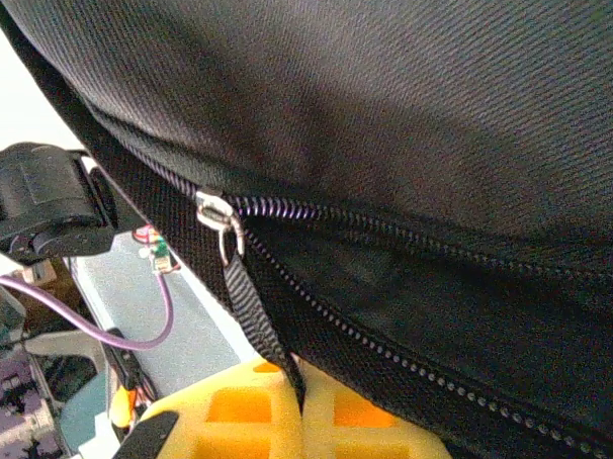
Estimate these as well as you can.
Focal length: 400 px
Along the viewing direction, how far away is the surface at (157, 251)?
0.39 m
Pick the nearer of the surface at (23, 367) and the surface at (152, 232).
The surface at (152, 232)
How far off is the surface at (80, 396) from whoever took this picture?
2.24 m
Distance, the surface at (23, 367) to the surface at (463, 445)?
3.77 m
